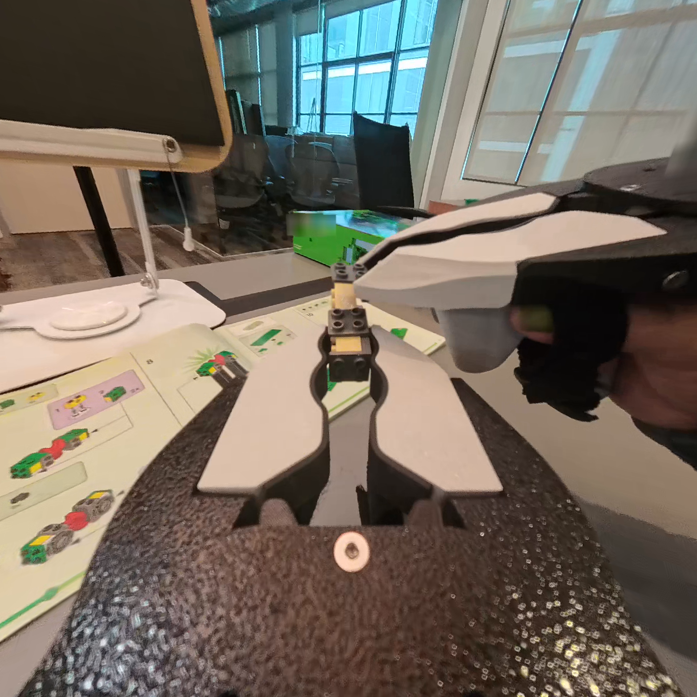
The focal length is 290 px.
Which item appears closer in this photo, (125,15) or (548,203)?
(548,203)

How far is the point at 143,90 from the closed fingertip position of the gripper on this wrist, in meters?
0.296

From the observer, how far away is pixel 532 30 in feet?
9.998

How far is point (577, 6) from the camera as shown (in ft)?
9.154

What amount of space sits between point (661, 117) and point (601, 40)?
0.925m

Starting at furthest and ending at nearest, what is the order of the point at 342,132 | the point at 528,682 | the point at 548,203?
the point at 342,132
the point at 548,203
the point at 528,682

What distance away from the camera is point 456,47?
3199 mm

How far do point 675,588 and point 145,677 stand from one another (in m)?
0.246

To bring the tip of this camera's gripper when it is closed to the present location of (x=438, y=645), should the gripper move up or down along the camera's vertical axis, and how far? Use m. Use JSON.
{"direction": "down", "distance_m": 0.050}

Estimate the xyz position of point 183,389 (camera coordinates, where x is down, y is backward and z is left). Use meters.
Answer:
(0.032, -0.224, 0.127)

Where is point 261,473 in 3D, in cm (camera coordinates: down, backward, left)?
(2.8, -6.6, 2.0)

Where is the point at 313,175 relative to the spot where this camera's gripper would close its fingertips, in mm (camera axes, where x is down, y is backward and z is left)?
(-1964, -3191, 396)

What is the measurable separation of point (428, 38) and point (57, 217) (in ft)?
15.163

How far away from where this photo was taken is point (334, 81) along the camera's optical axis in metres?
4.753

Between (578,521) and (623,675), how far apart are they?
2.3 cm

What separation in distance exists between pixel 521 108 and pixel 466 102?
65.5 cm

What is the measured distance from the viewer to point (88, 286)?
14.87 inches

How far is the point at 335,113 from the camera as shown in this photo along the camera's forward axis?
16.134ft

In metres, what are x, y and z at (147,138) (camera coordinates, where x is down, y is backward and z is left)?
(-0.178, -0.248, 0.170)

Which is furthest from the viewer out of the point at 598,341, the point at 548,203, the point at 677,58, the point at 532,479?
the point at 677,58

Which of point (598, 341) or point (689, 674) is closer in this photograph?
point (598, 341)

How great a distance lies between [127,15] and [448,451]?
15.50 inches

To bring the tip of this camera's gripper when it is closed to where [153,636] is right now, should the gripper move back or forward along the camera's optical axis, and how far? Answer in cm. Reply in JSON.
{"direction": "back", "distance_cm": 10.3}

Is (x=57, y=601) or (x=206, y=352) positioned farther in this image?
(x=206, y=352)

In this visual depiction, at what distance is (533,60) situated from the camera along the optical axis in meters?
3.116

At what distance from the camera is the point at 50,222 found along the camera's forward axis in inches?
104.09

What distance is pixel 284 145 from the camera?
3345 mm
